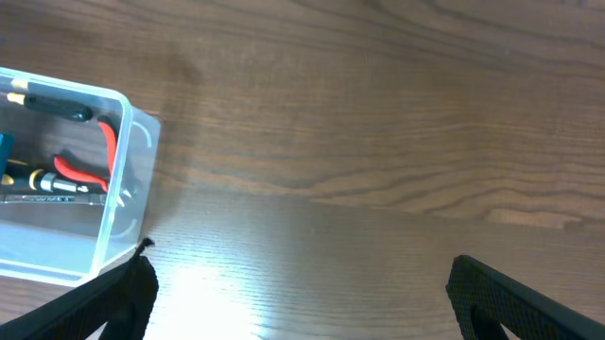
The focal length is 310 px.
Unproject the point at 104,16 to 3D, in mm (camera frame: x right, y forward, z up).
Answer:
(-246, 382, 192)

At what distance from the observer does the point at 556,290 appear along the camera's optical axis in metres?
0.377

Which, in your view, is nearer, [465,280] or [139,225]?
[465,280]

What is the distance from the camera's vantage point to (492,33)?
0.384 metres

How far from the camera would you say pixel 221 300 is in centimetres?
37.5

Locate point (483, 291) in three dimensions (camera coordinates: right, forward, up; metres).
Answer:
(0.047, 0.077, -0.031)

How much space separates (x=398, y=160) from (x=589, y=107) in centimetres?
25.1

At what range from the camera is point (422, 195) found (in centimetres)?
37.9

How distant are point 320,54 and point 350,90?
0.058m

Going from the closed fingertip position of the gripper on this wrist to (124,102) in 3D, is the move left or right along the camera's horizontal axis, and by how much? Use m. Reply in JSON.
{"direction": "left", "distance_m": 0.161}

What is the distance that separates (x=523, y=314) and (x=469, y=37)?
41.0 cm

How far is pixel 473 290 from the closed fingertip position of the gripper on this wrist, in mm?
49

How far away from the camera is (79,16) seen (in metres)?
0.382

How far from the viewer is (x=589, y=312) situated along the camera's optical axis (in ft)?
1.236

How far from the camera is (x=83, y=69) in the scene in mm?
380

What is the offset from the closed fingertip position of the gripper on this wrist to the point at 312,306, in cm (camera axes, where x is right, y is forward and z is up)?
(1.6, 28.1, -13.4)

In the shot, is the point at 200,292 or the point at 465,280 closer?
the point at 465,280

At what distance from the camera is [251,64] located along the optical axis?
15.04 inches

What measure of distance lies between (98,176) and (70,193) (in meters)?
0.034

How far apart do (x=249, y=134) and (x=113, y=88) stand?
0.179 m

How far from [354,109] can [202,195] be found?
216 millimetres

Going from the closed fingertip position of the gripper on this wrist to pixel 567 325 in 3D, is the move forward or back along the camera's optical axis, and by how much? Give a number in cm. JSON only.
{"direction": "back", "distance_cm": 3.6}

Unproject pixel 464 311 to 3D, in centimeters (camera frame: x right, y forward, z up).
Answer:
(4.7, 8.6, -4.1)

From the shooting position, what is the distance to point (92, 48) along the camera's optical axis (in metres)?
0.381
